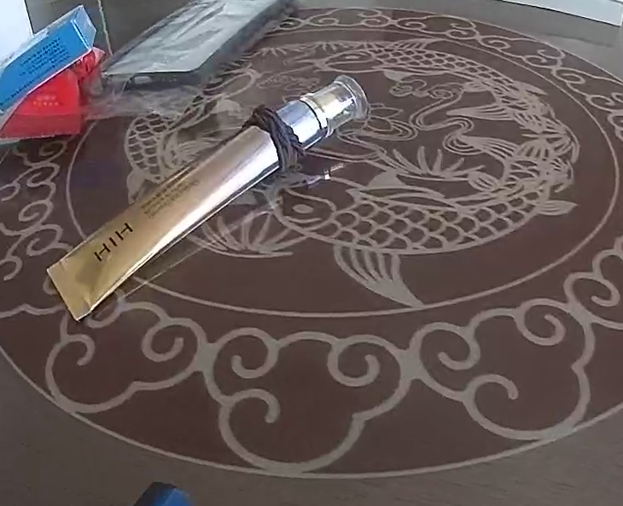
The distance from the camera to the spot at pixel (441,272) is 161 millimetres.
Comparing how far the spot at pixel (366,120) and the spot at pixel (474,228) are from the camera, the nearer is the spot at pixel (474,228).
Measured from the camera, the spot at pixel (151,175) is 216 millimetres away.
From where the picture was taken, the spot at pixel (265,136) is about 192 millimetres away.
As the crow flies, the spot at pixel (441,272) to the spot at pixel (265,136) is 82 millimetres.
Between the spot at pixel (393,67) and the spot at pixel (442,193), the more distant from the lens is the spot at pixel (393,67).
